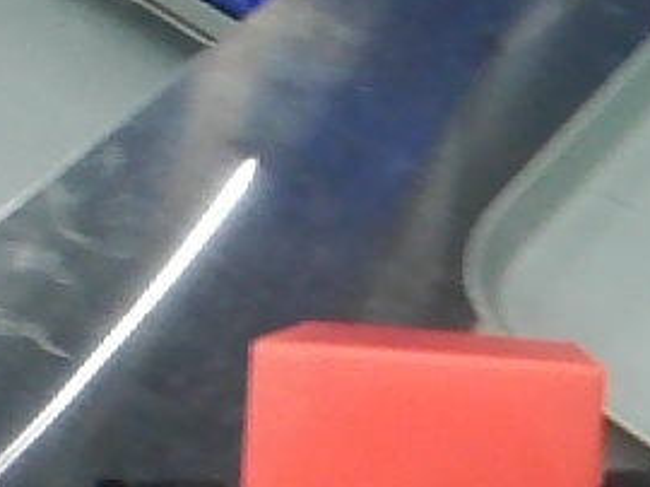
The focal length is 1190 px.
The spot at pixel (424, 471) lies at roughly 10.5 centimetres from the camera.
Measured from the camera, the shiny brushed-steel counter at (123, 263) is 37.9 centimetres away.
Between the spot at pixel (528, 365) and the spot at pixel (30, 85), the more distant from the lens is the spot at pixel (30, 85).
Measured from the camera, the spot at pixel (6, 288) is 38.5 centimetres away.
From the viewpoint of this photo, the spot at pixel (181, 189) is 39.1 centimetres away.
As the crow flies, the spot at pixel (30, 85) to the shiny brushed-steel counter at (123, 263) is 111.9 centimetres.
